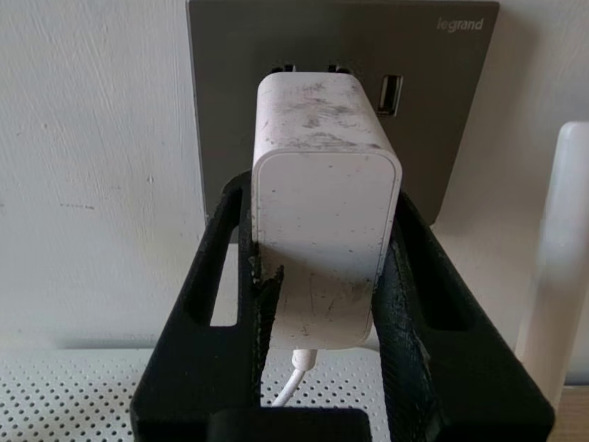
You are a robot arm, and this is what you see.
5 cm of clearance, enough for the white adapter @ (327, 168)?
yes
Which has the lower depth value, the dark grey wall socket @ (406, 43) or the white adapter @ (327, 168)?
white adapter
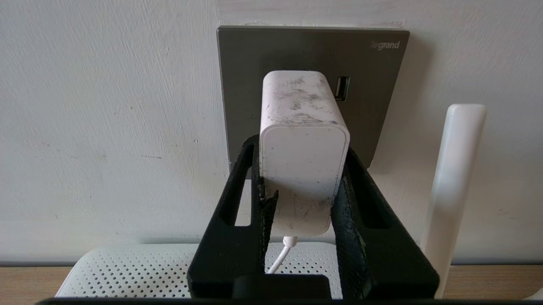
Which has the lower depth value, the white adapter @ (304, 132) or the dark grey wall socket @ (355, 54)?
white adapter
